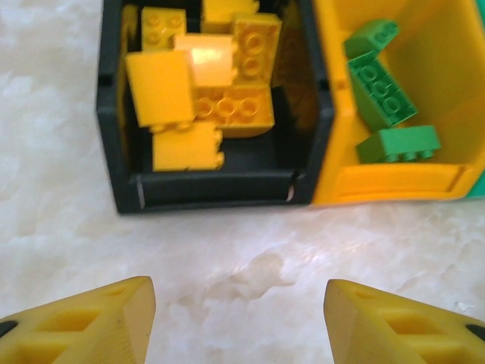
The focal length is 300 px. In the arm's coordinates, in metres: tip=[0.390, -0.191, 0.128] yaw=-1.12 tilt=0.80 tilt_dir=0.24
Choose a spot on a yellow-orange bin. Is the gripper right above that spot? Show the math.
Yellow-orange bin: pixel (435, 58)
Going straight down, the gripper lands at: (203, 288)
Gap right in the image ≈ 0.165 m
Gap up in the image ≈ 0.166 m
Image right, in the arm's axes = (cos(yaw), sin(yaw)) = (cos(-1.12), sin(-1.12)) = (0.436, -0.900)
Image up, in the arm's axes = (-sin(yaw), cos(yaw)) = (0.900, 0.436)
Move = gap right × image right + gap up × image up = 0.165 × (0.436, -0.900) + 0.166 × (0.900, 0.436) = (0.221, -0.076) m
Goal = tip + move = (0.390, -0.191) + (0.221, -0.076) = (0.611, -0.267) m
Length of the move = √(0.221² + (-0.076)²) = 0.234 m
Lined up (within 0.02 m)? 0.234 ≥ 0.02, so no
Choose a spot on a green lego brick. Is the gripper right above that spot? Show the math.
Green lego brick: pixel (406, 144)
Going straight down, the gripper lands at: (203, 288)
Gap right in the image ≈ 0.139 m
Gap up in the image ≈ 0.098 m
Image right, in the arm's axes = (cos(yaw), sin(yaw)) = (cos(-1.12), sin(-1.12)) = (0.436, -0.900)
Image up, in the arm's axes = (-sin(yaw), cos(yaw)) = (0.900, 0.436)
Move = gap right × image right + gap up × image up = 0.139 × (0.436, -0.900) + 0.098 × (0.900, 0.436) = (0.149, -0.082) m
Goal = tip + move = (0.390, -0.191) + (0.149, -0.082) = (0.539, -0.273) m
Length of the move = √(0.149² + (-0.082)²) = 0.170 m
Lined up (within 0.02 m)? 0.170 ≥ 0.02, so no
